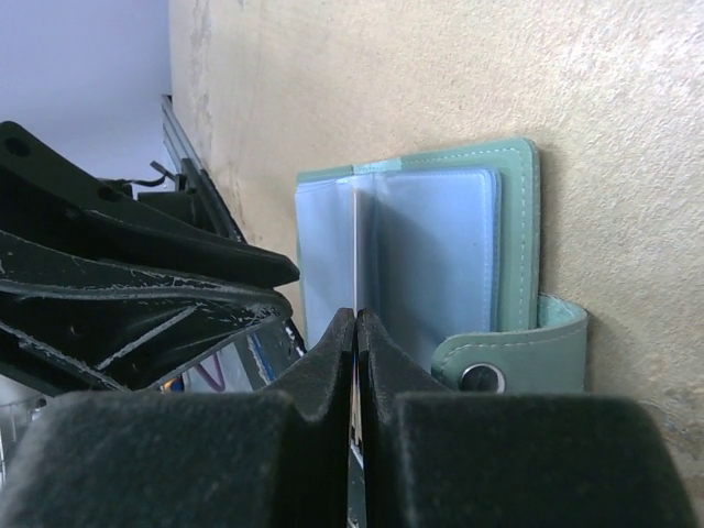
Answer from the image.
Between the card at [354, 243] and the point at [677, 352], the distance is 11.5 centimetres.
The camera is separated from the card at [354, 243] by 17.7 centimetres.
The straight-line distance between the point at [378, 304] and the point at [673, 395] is 10.6 centimetres.
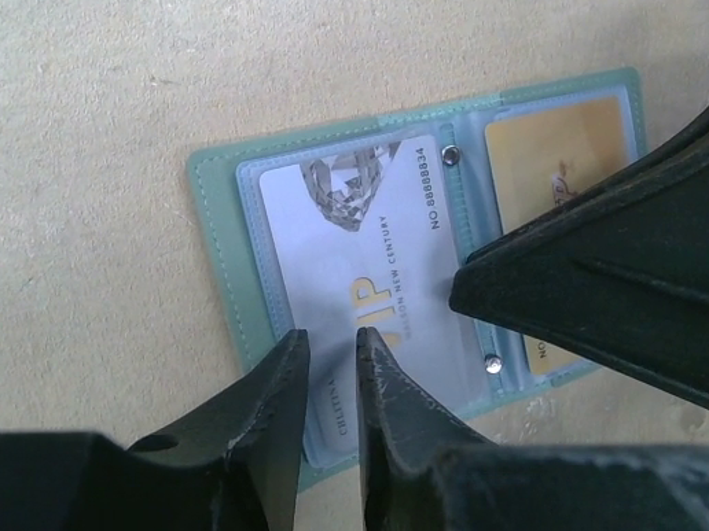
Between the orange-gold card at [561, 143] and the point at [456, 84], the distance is 4.2 centimetres.
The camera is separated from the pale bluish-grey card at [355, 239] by 15.9 centimetres.
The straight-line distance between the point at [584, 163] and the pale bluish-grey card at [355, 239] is 8.8 centimetres.
